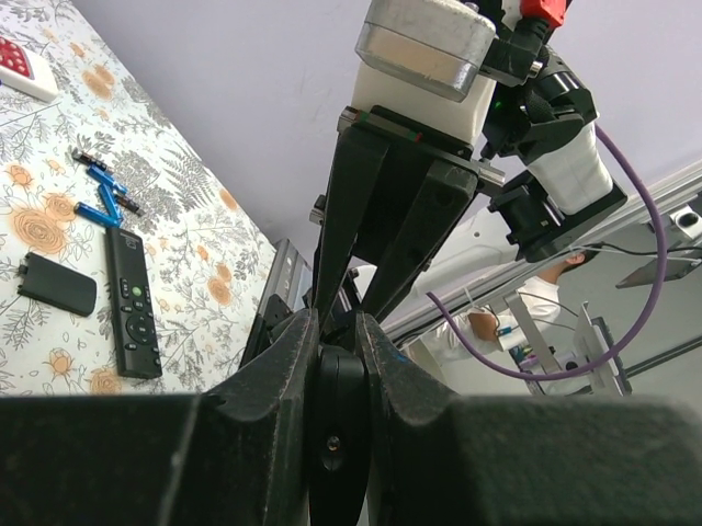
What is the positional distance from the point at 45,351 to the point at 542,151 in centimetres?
37.5

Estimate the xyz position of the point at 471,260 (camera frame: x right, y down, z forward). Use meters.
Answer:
(0.150, -0.008, 0.502)

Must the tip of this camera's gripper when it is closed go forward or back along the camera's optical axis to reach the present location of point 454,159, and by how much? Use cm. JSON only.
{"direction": "forward", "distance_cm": 3.7}

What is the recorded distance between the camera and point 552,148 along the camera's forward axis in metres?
0.289

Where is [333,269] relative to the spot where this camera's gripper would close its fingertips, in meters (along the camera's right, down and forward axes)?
(-0.003, -0.017, 0.062)

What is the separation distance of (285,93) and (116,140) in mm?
286

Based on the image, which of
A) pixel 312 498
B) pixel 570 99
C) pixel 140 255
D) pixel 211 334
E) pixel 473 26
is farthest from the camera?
pixel 211 334

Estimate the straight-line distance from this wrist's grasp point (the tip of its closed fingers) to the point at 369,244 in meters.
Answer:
0.098

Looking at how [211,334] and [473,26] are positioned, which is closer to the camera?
[473,26]

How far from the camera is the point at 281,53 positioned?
26.25 inches

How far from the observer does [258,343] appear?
550 mm

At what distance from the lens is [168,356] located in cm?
40.6

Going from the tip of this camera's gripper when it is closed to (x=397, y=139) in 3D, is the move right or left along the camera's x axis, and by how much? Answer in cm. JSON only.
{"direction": "right", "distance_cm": 2.6}

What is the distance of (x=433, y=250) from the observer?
0.202 metres

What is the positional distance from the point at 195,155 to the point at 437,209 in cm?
58.8

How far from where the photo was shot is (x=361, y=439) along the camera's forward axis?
3.65 inches

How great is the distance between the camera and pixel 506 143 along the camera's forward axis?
282 mm

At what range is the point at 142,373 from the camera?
35.6cm

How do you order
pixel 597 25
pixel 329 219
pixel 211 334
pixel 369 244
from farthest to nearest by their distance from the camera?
1. pixel 597 25
2. pixel 211 334
3. pixel 369 244
4. pixel 329 219

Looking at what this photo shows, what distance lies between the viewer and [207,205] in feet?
2.082

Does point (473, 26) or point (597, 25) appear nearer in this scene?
point (473, 26)

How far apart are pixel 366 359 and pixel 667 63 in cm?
83.5

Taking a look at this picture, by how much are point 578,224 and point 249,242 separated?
18.29 inches

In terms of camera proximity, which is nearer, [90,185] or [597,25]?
[90,185]

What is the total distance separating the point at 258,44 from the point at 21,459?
732 mm

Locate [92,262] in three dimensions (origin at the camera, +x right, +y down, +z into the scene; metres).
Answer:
(-0.226, -0.004, 0.385)

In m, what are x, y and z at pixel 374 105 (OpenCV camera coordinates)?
(0.015, -0.074, 0.198)
